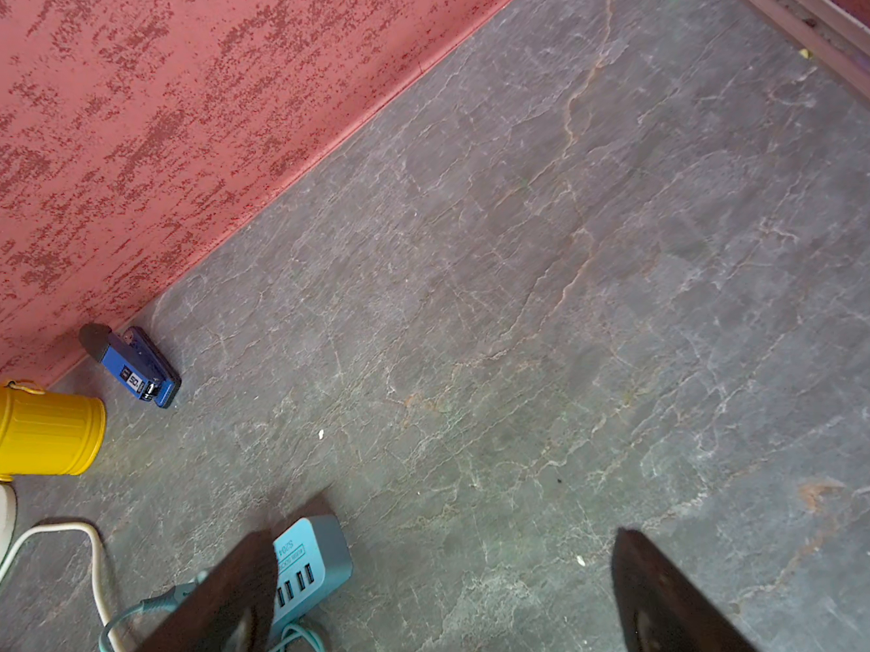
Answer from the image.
How far ahead, along the approach direction, is the power strip at (x=312, y=551) from the gripper fingers?
[A] 7.8 cm
[B] 15.7 cm

B

Is the power strip at (x=312, y=551) on the gripper's right or left side?
[A] left
[B] right

A

